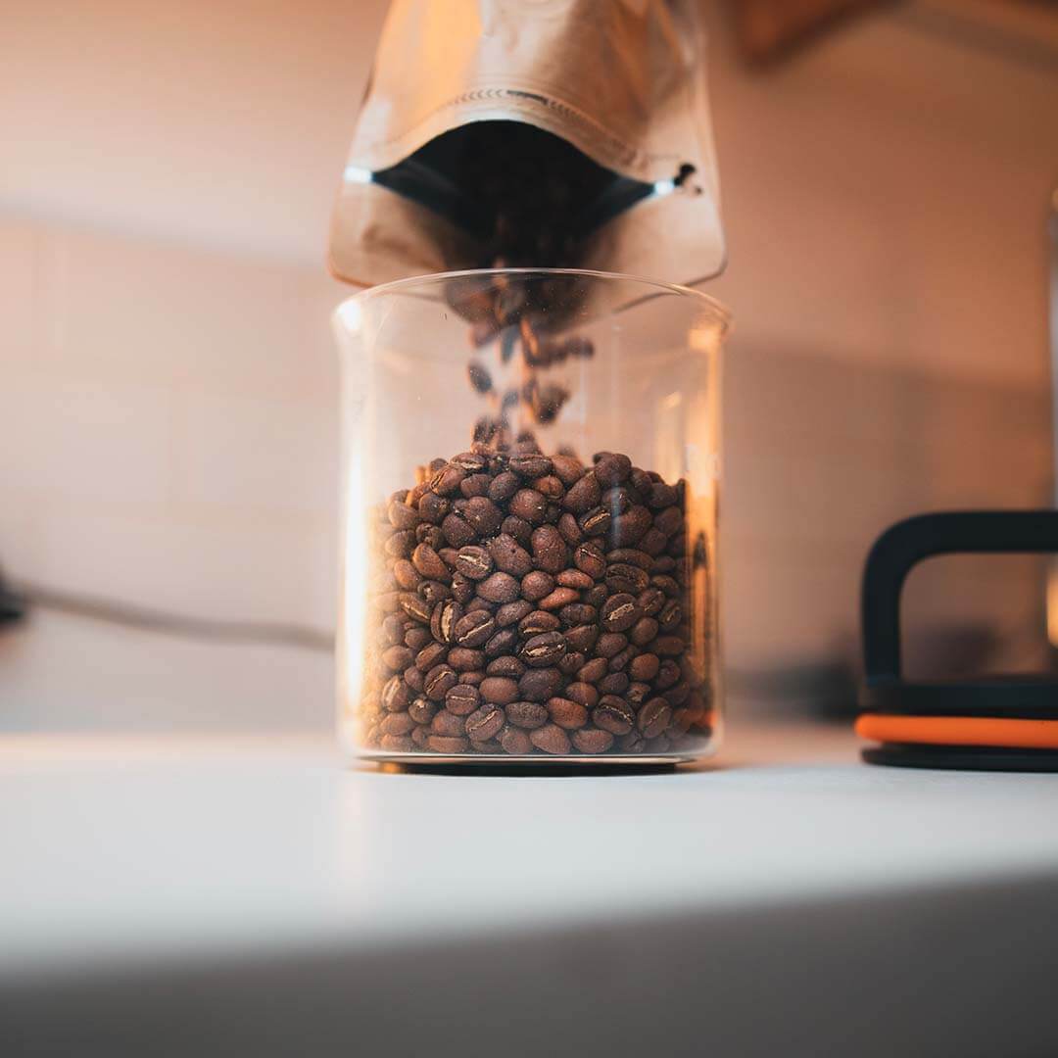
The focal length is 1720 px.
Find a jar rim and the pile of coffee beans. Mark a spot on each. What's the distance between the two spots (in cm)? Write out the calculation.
Jar rim: pixel (542, 271), depth ≈ 51.2 cm
Pile of coffee beans: pixel (534, 608), depth ≈ 49.4 cm
Gap in the image plane ≈ 10.0 cm
Depth gap = 51.2 - 49.4 = 1.8 cm
Total distance = √(gap in the image plane² + depth gap²) = √(10.0² + 1.8²) = 10.2 cm
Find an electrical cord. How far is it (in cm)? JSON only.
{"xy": [174, 619], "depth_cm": 72.1}
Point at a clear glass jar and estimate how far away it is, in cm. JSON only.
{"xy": [529, 518], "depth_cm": 49.7}
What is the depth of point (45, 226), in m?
0.710
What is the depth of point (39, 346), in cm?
70.5
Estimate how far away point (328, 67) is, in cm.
78.4
